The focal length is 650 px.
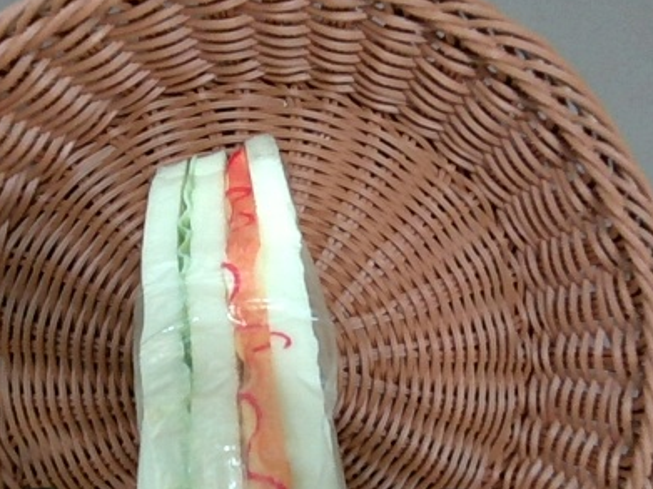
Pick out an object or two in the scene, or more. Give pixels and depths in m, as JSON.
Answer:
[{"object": "sandwich", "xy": [239, 403], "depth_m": 0.155}]

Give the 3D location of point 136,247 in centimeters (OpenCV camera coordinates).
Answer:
(-7.4, 0.2, 25.0)

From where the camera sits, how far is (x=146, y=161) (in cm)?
25.0

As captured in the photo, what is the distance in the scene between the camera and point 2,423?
0.251 metres

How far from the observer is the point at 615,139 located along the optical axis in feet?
0.717

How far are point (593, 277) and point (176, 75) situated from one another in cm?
16.9

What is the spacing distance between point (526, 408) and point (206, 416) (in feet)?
0.527

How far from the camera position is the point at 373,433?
10.21 inches

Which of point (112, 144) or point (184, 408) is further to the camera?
point (112, 144)

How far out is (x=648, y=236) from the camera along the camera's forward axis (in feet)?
0.723

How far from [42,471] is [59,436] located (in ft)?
0.054

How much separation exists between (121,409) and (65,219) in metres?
0.079

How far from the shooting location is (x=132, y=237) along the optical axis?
0.821 feet

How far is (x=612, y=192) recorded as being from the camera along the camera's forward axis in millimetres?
218

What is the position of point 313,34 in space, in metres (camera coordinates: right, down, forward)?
(-0.005, -0.073, 0.232)

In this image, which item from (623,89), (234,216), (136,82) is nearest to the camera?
(234,216)

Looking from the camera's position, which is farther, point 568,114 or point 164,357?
point 568,114

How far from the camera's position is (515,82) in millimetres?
218
